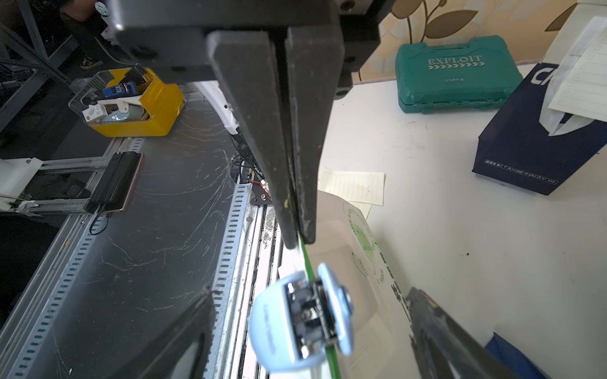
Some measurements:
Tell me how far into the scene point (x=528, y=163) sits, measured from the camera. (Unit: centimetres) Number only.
36

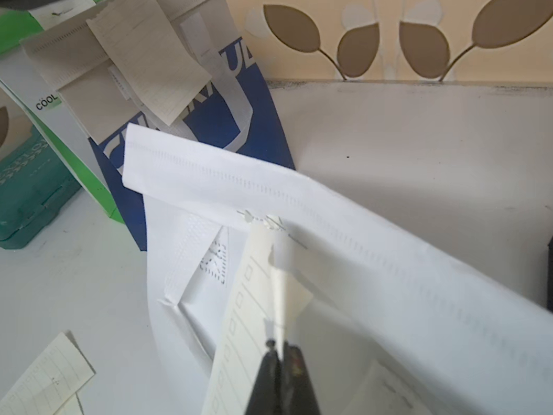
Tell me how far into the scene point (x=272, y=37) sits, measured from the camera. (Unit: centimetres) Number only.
60

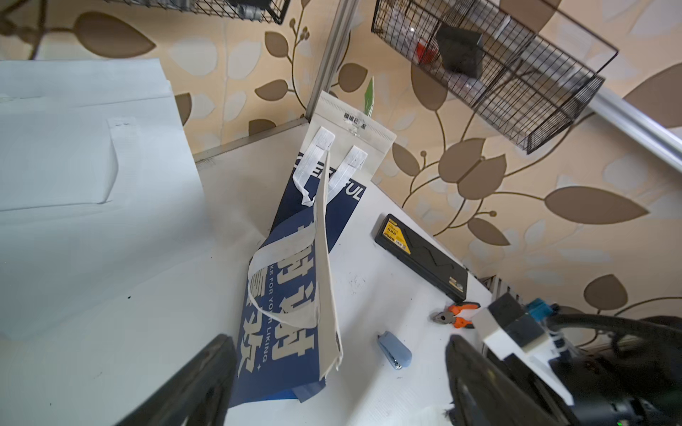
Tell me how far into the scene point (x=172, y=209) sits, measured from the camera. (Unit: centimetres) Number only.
33

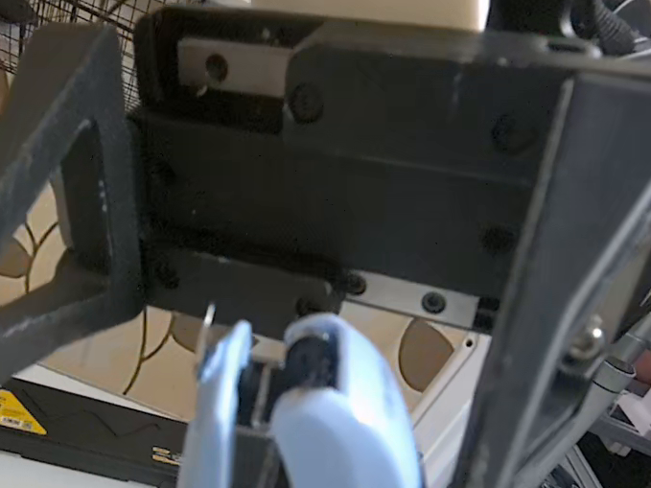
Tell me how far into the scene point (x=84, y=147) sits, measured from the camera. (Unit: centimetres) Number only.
15

